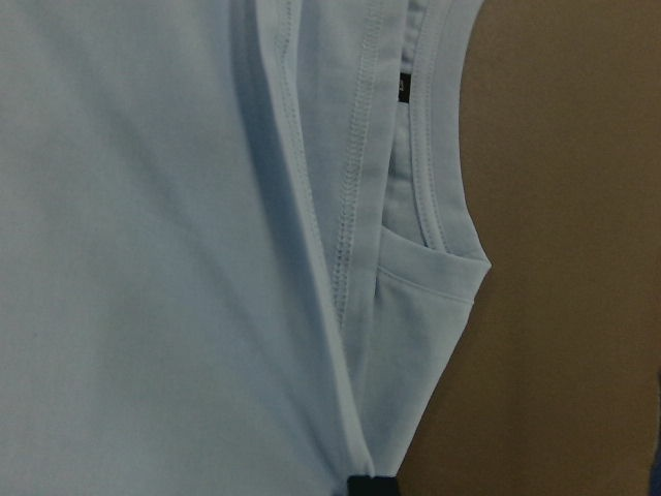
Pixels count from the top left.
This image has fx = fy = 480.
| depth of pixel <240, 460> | 18.7 cm |
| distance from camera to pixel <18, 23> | 20.3 cm |
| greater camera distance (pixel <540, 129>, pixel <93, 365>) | Pixel <540, 129> |
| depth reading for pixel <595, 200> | 23.3 cm |
